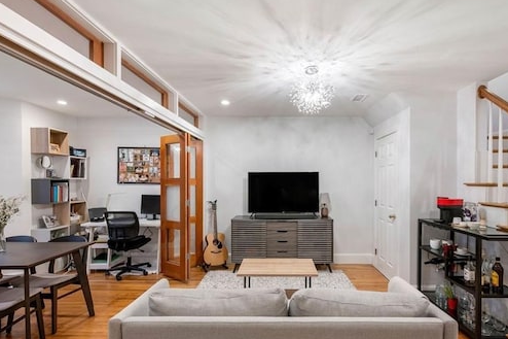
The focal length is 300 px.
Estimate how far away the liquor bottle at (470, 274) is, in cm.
273.0
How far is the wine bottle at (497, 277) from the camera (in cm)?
254.4
